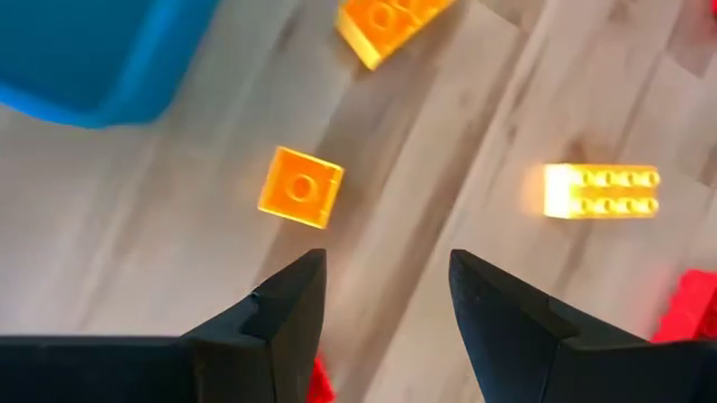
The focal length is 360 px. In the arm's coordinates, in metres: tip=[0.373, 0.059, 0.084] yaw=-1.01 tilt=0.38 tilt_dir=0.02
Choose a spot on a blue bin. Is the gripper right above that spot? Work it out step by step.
Blue bin: pixel (95, 54)
Where the gripper would land: (344, 235)
Gap right in the image ≈ -0.118 m
Gap up in the image ≈ 0.090 m
Image right, in the arm's axes = (cos(yaw), sin(yaw)) = (cos(-1.01), sin(-1.01)) = (0.532, -0.847)
Image up, in the arm's axes = (-sin(yaw), cos(yaw)) = (0.847, 0.532)
Move = gap right × image right + gap up × image up = -0.118 × (0.532, -0.847) + 0.090 × (0.847, 0.532) = (0.013, 0.148) m
Target = tip + move = (0.373, 0.059) + (0.013, 0.148) = (0.386, 0.207) m
Distance to move = √(0.013² + 0.148²) = 0.149 m
Lined up (within 0.02 m)? 0.149 ≥ 0.02, so no
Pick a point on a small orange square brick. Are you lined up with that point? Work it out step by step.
Small orange square brick: pixel (303, 184)
Where the gripper would land: (344, 235)
Gap right in the image ≈ -0.024 m
Gap up in the image ≈ 0.029 m
Image right, in the arm's axes = (cos(yaw), sin(yaw)) = (cos(-1.01), sin(-1.01)) = (0.532, -0.847)
Image up, in the arm's axes = (-sin(yaw), cos(yaw)) = (0.847, 0.532)
Move = gap right × image right + gap up × image up = -0.024 × (0.532, -0.847) + 0.029 × (0.847, 0.532) = (0.012, 0.036) m
Target = tip + move = (0.373, 0.059) + (0.012, 0.036) = (0.385, 0.095) m
Distance to move = √(0.012² + 0.036²) = 0.038 m
Lined up (within 0.02 m)? 0.038 ≥ 0.02, so no
